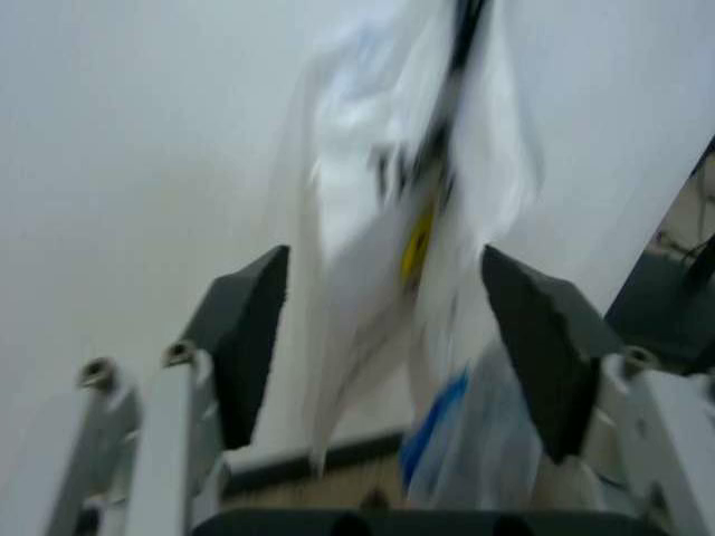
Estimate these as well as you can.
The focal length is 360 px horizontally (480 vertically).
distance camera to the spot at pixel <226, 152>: 31.3 centimeters
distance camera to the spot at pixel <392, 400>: 57.7 centimeters
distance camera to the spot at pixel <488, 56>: 30.8 centimeters
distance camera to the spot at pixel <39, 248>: 29.7 centimeters
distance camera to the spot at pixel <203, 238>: 34.3 centimeters
